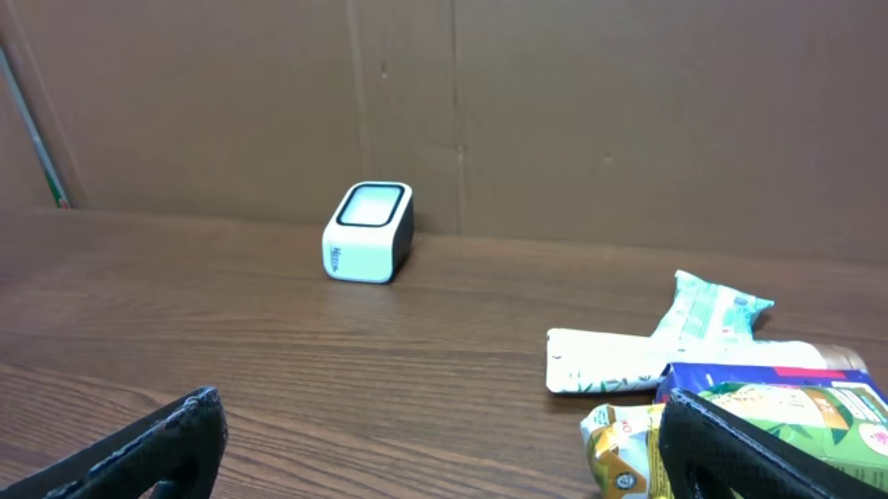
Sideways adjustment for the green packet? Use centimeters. 17.6 cm to the right
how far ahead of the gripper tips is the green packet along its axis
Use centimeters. around 8.2 cm
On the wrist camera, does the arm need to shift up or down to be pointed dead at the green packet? down
